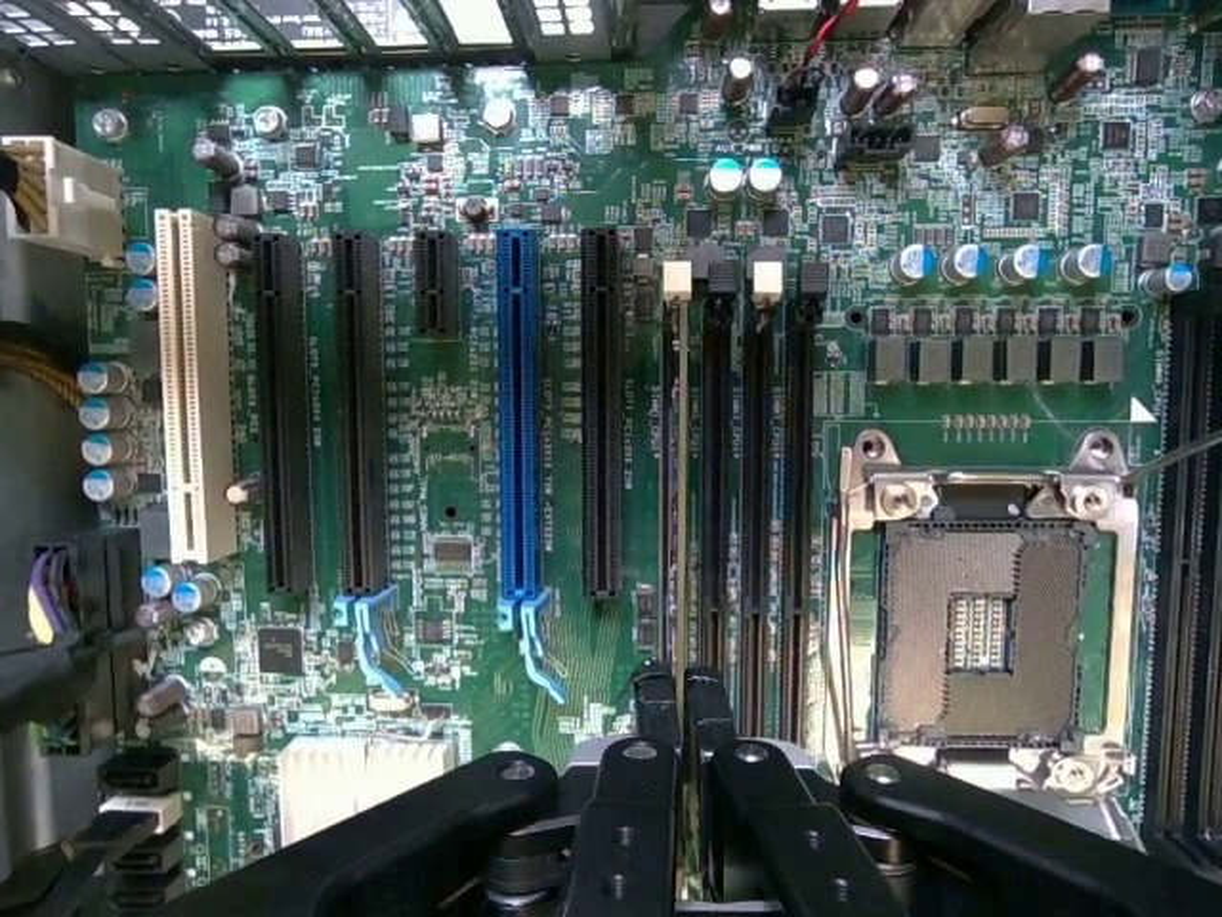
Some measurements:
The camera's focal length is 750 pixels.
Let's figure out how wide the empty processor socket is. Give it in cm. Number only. 4.8
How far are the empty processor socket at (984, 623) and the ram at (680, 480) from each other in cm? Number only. 8.6
